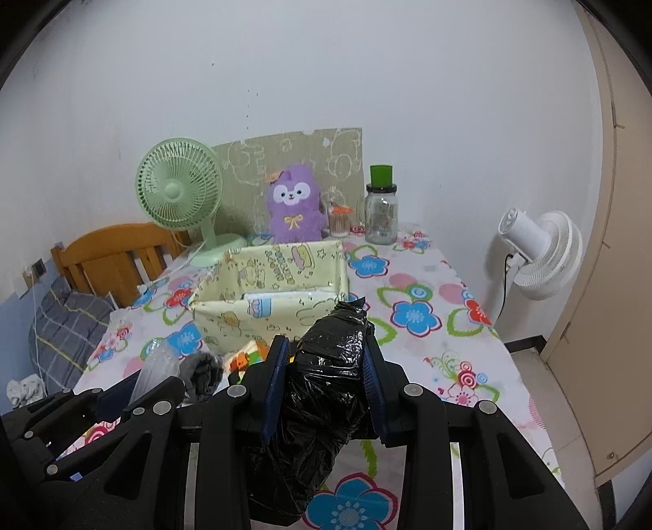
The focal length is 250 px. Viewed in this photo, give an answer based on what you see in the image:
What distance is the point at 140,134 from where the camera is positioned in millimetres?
540

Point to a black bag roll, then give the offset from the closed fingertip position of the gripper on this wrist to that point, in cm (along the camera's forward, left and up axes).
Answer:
(322, 391), offset (-3.2, 0.2, -1.0)

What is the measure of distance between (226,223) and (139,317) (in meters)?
0.402

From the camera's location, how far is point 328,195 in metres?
0.674

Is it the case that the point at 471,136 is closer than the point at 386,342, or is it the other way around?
the point at 386,342

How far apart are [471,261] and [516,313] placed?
0.473 metres

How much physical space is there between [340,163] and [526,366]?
4.403 ft

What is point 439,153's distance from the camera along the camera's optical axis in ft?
1.938

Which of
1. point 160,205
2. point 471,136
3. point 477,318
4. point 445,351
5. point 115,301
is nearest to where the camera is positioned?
point 445,351

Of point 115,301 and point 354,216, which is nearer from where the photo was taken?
point 354,216

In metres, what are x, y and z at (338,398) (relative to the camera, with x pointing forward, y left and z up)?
(0.097, -0.006, -0.050)

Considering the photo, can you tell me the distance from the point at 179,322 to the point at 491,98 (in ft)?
3.235

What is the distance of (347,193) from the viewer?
67.0 cm

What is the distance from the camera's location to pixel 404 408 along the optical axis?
70 mm

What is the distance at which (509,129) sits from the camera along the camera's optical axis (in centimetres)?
51.4

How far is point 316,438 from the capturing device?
0.091 m

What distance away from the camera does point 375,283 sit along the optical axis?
46.0cm

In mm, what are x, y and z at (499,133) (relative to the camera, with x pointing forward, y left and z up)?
(529, -535, 445)
